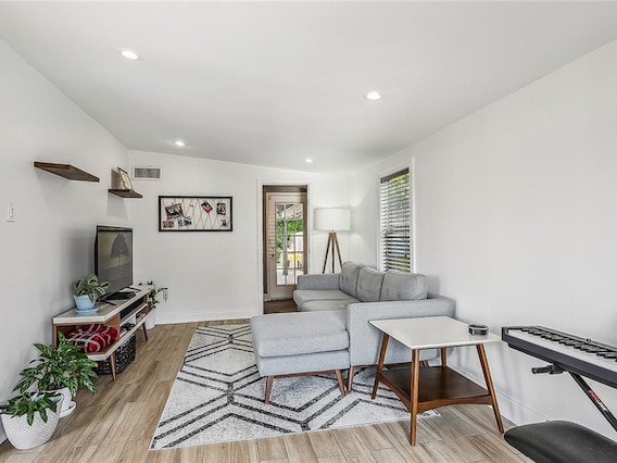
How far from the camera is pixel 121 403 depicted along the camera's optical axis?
8.62 feet

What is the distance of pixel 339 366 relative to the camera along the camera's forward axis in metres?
2.74

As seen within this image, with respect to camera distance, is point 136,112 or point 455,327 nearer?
point 455,327

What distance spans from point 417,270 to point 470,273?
0.83m

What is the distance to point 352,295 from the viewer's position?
4314mm

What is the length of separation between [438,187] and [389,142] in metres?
0.77

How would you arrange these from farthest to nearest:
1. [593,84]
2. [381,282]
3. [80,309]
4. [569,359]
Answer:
[381,282] → [80,309] → [593,84] → [569,359]

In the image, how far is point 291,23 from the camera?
5.66ft

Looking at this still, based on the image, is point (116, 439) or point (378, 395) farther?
point (378, 395)

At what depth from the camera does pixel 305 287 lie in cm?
468

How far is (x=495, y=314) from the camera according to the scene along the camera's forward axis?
2.57m

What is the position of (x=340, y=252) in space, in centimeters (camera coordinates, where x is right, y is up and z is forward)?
(52, -34, 572)

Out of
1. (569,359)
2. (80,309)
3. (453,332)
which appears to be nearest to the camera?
(569,359)

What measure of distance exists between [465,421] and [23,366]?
2998mm

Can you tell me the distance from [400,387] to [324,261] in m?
3.45

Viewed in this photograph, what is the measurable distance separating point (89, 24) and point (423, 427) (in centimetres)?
309

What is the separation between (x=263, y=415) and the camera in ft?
8.06

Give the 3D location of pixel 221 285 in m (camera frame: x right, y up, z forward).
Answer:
(-1.31, -0.80, 5.23)

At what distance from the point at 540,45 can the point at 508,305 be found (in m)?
1.61

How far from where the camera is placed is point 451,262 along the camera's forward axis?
3.09m

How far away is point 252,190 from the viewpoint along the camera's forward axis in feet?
17.5

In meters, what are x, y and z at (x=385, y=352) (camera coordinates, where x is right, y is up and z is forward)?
(0.57, -0.91, 2.65)

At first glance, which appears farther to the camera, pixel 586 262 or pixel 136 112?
pixel 136 112
